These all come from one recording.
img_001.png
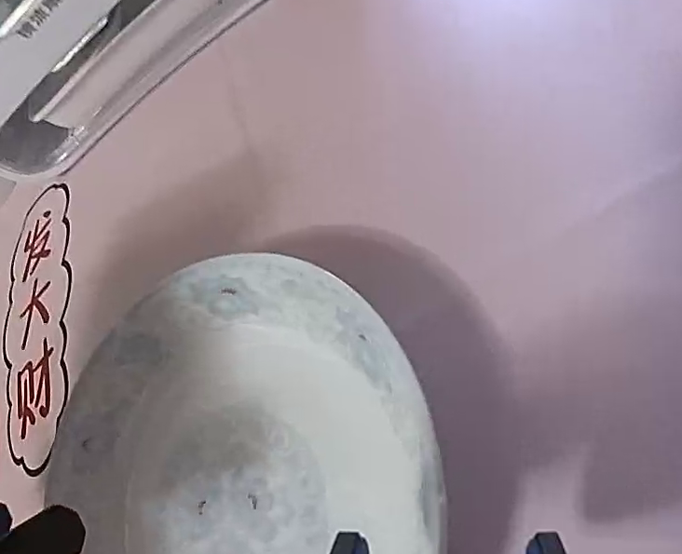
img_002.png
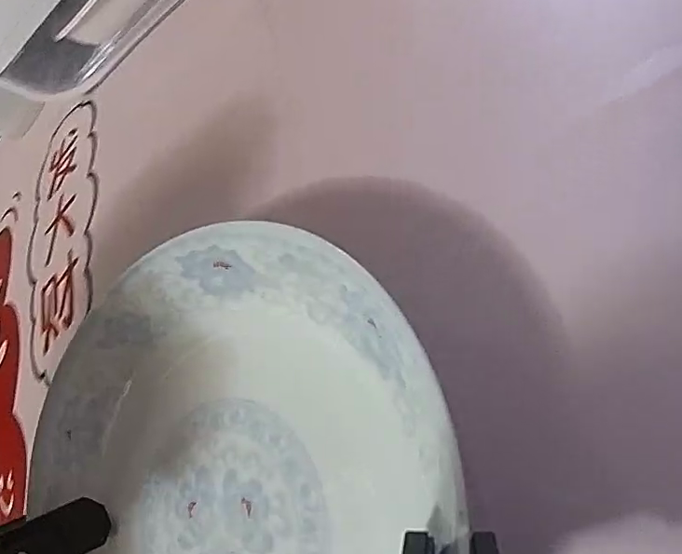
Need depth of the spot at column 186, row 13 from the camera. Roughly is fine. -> 33 centimetres
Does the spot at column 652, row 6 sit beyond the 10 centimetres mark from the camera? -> Yes
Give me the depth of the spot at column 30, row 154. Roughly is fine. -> 42 centimetres
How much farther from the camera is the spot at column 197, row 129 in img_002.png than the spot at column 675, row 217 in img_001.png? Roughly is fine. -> 11 centimetres
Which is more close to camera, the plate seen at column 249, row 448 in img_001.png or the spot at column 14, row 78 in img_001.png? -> The plate seen at column 249, row 448 in img_001.png
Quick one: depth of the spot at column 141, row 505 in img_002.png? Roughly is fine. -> 18 centimetres
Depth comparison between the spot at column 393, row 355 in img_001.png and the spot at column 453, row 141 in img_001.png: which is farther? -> The spot at column 453, row 141 in img_001.png
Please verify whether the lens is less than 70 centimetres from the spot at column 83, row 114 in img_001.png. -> Yes
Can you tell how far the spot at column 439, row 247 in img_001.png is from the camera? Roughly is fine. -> 19 centimetres
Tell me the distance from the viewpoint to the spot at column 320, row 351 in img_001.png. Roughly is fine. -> 18 centimetres
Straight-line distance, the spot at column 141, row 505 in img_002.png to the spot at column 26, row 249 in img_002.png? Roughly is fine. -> 25 centimetres
